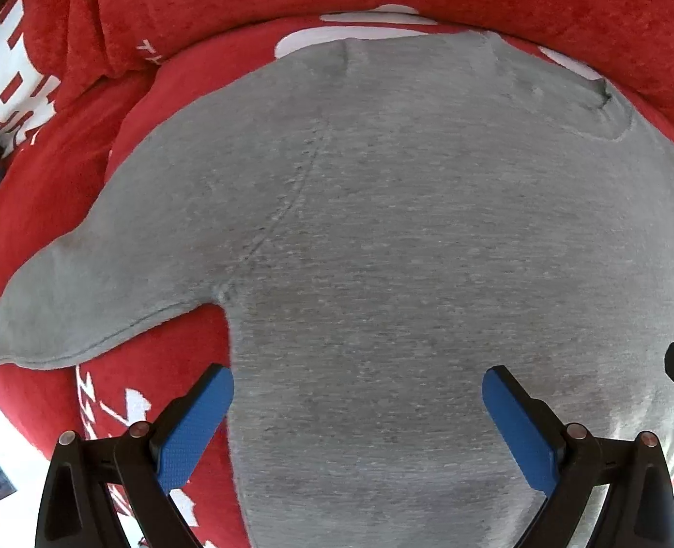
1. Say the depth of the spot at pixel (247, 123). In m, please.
Its depth is about 0.163 m.
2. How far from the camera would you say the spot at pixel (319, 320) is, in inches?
That's 5.3 in.
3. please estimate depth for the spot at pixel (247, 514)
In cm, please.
Approximately 13.0 cm.
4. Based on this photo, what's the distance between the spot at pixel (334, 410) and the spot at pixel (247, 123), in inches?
Roughly 6.6 in in a straight line.
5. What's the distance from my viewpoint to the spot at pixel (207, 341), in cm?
14.7 cm, roughly.
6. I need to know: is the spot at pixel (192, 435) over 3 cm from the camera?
Yes
